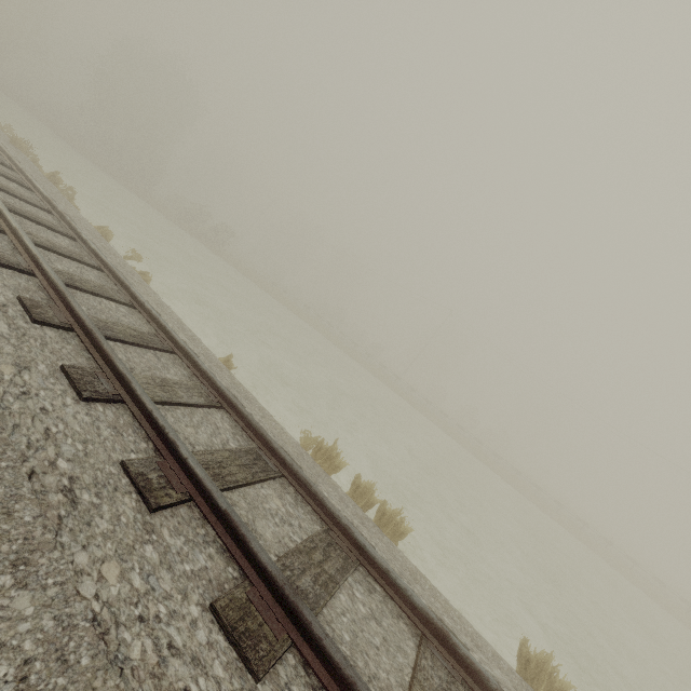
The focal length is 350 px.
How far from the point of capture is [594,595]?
1553cm

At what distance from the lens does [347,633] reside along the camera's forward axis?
9.91 feet

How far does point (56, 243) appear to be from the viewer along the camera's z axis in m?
6.50

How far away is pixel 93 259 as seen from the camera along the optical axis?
702cm

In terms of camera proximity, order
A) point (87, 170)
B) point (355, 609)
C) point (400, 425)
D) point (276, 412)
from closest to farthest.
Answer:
point (355, 609)
point (276, 412)
point (400, 425)
point (87, 170)

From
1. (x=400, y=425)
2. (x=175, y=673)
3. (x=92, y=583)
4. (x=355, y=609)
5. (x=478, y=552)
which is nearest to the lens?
(x=175, y=673)

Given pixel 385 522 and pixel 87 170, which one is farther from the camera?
pixel 87 170

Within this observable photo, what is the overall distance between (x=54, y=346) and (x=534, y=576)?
52.5ft

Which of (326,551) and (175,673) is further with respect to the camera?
(326,551)

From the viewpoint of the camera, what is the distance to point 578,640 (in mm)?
10086

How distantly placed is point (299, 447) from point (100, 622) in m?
4.15

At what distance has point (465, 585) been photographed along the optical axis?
8453 millimetres

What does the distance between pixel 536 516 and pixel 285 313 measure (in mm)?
25906

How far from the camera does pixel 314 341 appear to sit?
2945 cm

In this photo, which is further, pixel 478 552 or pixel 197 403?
pixel 478 552

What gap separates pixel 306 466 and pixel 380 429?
12412mm

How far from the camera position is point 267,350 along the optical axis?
645 inches

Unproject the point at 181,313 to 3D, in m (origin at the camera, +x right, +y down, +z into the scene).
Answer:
(-6.00, -1.17, 12.68)

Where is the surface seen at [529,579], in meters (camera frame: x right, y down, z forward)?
(6.44, 8.18, 12.09)

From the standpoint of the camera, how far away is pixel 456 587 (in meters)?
8.03

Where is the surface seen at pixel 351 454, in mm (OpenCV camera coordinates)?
(196, 3577, 11391)

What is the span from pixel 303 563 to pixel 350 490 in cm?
283
